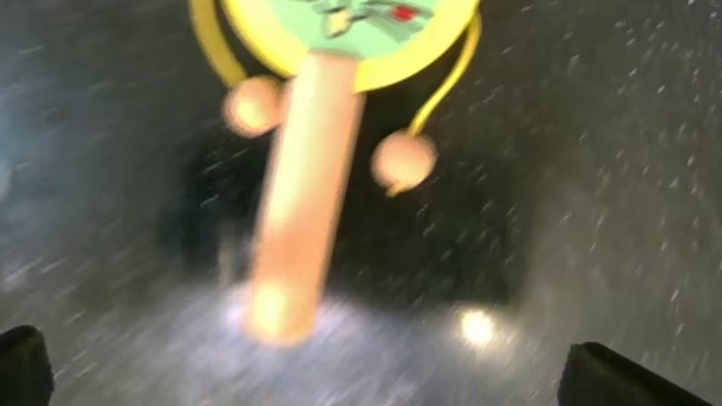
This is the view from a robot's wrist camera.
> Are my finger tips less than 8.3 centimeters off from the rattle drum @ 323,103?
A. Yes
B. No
A
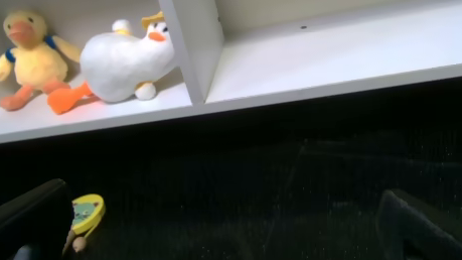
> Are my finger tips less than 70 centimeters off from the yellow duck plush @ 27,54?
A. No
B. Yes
B
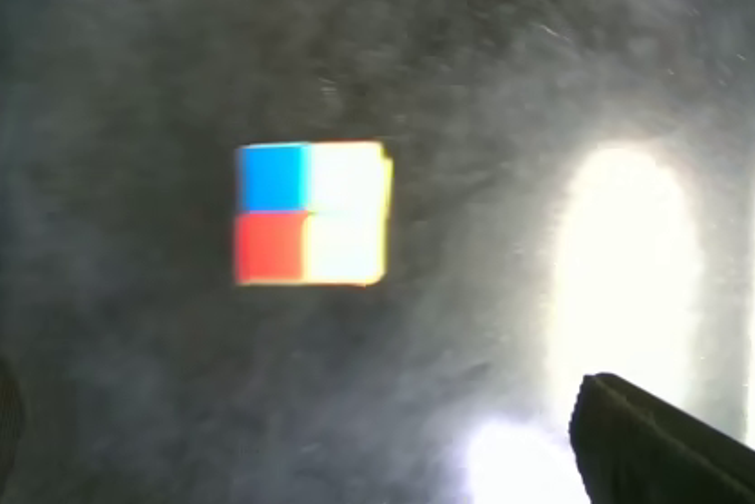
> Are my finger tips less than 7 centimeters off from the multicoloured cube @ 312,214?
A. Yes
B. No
B
